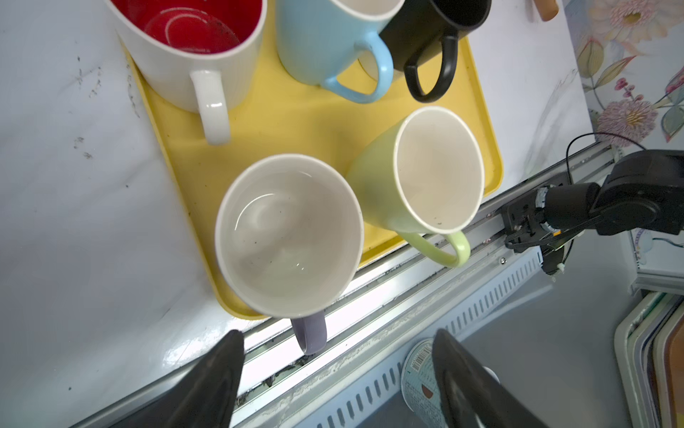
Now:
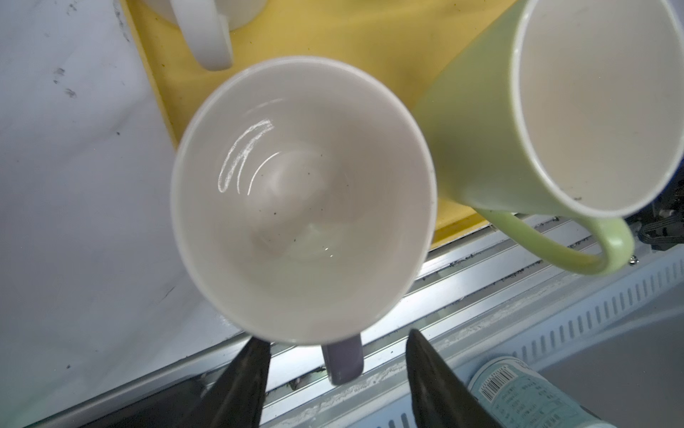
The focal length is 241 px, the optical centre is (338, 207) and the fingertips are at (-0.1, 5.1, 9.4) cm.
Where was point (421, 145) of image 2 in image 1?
[353, 198]
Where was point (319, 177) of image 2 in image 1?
[287, 215]
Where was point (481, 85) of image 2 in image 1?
[381, 163]
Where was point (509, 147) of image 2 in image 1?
[397, 199]
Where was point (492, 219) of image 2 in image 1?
[406, 237]
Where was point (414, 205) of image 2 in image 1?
[351, 234]
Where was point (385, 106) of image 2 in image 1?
[333, 178]
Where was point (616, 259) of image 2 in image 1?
[462, 256]
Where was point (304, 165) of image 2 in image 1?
[277, 205]
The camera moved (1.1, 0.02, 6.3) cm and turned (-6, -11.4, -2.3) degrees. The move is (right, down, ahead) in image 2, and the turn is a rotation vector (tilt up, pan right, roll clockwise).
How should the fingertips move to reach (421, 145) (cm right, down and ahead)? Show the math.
In image 1: (353, 198)
Lens distortion: small
Corrected for the turn = (353, 198) rotated by (6, 11.4, 2.3) degrees = (404, 173)
Disparity in y = 173 - 145 = 28 px
Pixels from centre = 173 - 207 = -34 px
Depth = (focal length × move down - pixels from centre × move ahead) / disparity = (241 × 0.02 - (-34) × 6.3) / 28 = (4.82 - (-214.2)) / 28 = 219.02 / 28 = 7.8 cm
Right of the camera = (x - centre x) × depth / focal length = (421 - 338) × 7.8 / 241 = 2.7 cm
Down from the camera = (y - centre y) × depth / focal length = (145 - 207) × 7.8 / 241 = -2.0 cm
Offset = (right, down, depth) - fingertips = (2.7, -2.0, 7.8) - (-0.1, 5.1, 9.4) = (2.8, -7.1, -1.6) cm
Between the fingers? no
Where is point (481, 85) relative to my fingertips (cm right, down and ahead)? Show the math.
In image 1: (381, 163)
Lens distortion: small
Corrected for the turn = (381, 163) rotated by (6, 11.4, 2.3) degrees = (437, 136)
Disparity in y = 136 - 85 = 51 px
Pixels from centre = 136 - 207 = -71 px
Depth = (focal length × move down - pixels from centre × move ahead) / disparity = (241 × 0.02 - (-71) × 6.3) / 51 = (4.82 - (-447.3)) / 51 = 452.12 / 51 = 8.9 cm
Right of the camera ≈ 5.3 cm
Down from the camera ≈ -4.2 cm
Offset = (right, down, depth) - fingertips = (5.3, -4.2, 8.9) - (-0.1, 5.1, 9.4) = (5.4, -9.3, -0.5) cm
Between the fingers? no
